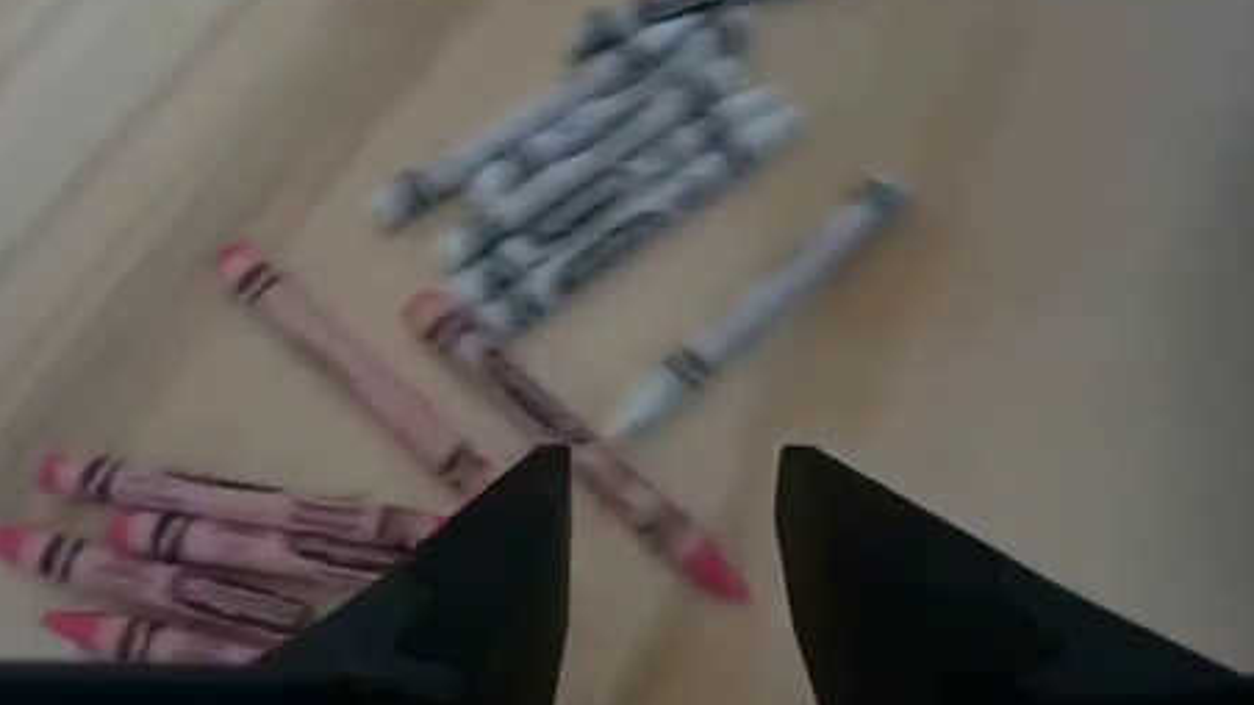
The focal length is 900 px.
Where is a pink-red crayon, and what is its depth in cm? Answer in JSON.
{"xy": [442, 326], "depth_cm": 19.4}
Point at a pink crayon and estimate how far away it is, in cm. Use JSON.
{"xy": [123, 636], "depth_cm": 17.3}
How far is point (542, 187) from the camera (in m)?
0.20
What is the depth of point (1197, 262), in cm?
21.0
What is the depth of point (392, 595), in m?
0.07
